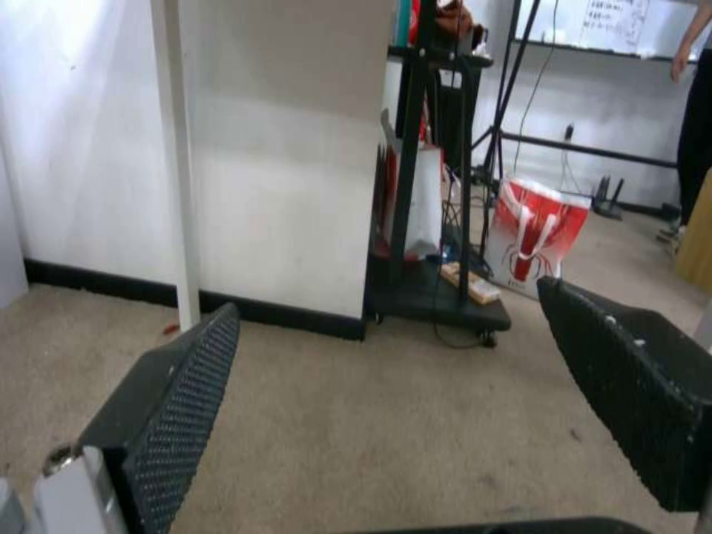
Q1. I need to know which is nearer the camera, pixel column 376, row 447 or pixel column 540, row 369.
A1. pixel column 376, row 447

Q2. Tell me if pixel column 327, row 239 is nearer to the camera than 70 centimetres. Yes or no?
A2. no

Q3. what is distance of pixel column 305, row 23 to the camera
Roughly is fine.
A3. 75 centimetres

Q4. With pixel column 239, row 24 as zero, what's the depth of pixel column 482, row 119? Roughly is fine.
A4. 195 centimetres

